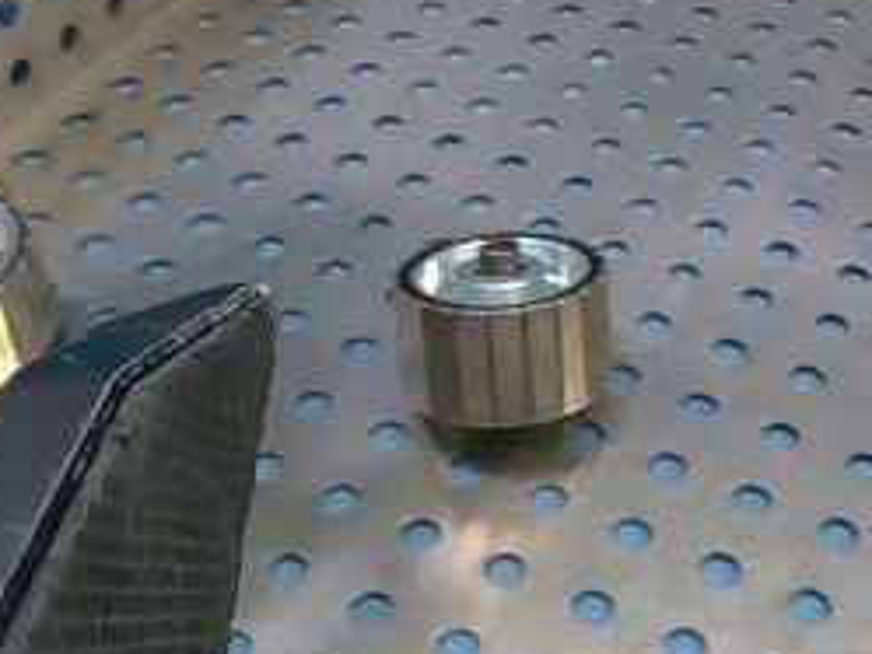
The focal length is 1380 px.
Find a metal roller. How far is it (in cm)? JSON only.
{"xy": [502, 313], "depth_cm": 22.1}
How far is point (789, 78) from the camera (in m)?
0.325
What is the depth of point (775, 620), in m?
0.214
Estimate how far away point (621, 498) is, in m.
0.231
